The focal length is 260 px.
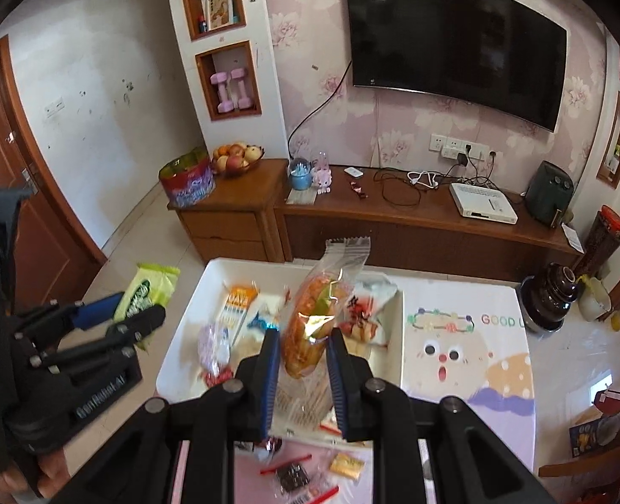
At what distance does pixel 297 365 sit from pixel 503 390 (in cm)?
40.9

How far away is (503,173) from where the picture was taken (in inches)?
43.32

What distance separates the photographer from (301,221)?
1.193m

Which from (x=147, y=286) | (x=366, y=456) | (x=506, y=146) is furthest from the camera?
(x=506, y=146)

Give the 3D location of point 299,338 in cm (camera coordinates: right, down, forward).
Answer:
(-0.4, 3.7, 10.8)

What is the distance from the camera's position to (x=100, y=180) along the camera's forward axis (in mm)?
1470

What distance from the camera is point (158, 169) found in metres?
2.096

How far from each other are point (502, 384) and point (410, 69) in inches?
45.05

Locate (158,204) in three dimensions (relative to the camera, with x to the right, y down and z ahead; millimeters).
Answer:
(-1349, -442, 2006)

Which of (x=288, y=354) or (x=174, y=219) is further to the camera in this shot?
(x=174, y=219)

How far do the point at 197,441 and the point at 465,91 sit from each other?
4.334 ft

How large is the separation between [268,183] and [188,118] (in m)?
2.060

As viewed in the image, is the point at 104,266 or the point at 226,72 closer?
the point at 226,72

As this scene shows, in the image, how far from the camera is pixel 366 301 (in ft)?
1.193

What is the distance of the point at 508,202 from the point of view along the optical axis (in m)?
1.019

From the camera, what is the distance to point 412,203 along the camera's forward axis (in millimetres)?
1096

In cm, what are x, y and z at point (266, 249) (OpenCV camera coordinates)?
(-20.0, -1.1, 118.2)

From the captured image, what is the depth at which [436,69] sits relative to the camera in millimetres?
808

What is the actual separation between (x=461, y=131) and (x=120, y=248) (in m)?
2.407

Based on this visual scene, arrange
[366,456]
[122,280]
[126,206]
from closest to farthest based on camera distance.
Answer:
[366,456] < [122,280] < [126,206]

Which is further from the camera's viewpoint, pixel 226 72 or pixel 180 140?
pixel 180 140

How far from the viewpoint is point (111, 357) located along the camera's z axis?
91mm

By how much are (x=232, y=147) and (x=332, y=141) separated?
510 mm
